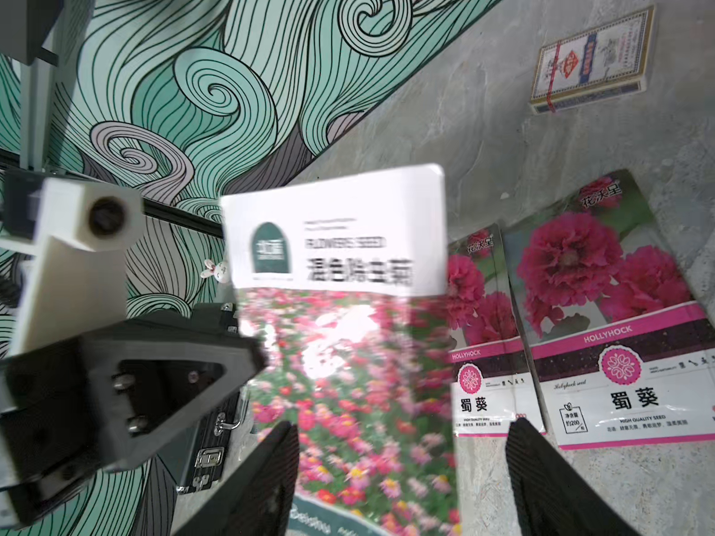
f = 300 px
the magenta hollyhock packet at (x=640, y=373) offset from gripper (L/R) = Right by 16.2 cm
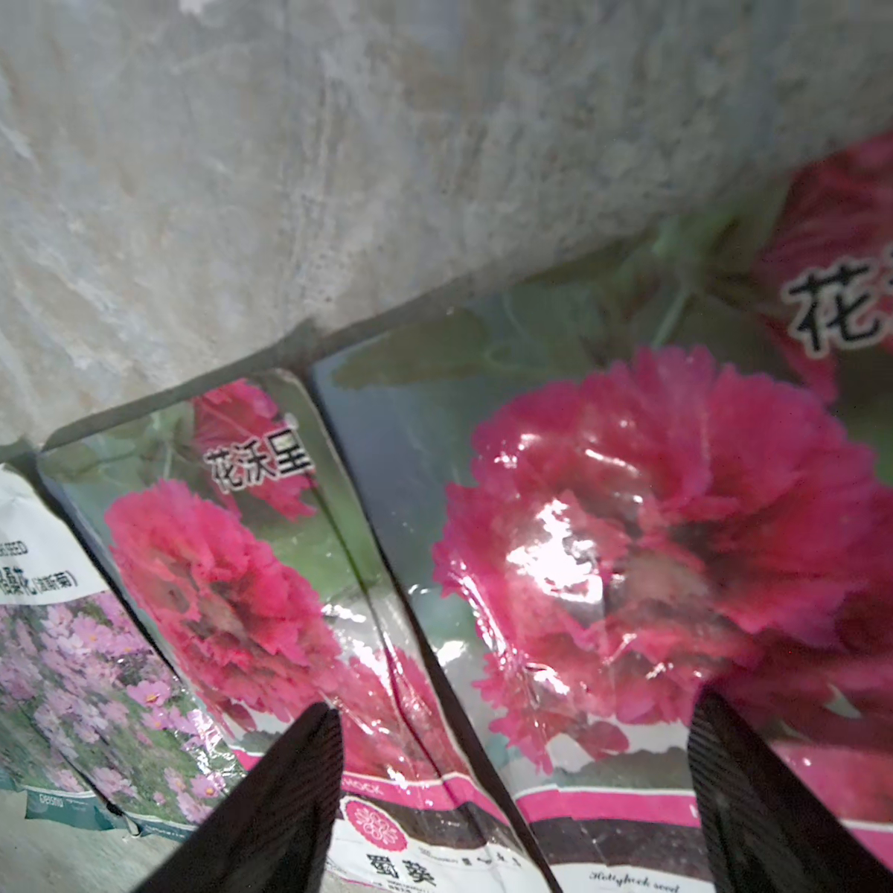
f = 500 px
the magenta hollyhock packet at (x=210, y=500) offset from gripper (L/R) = Left by 6.8 cm
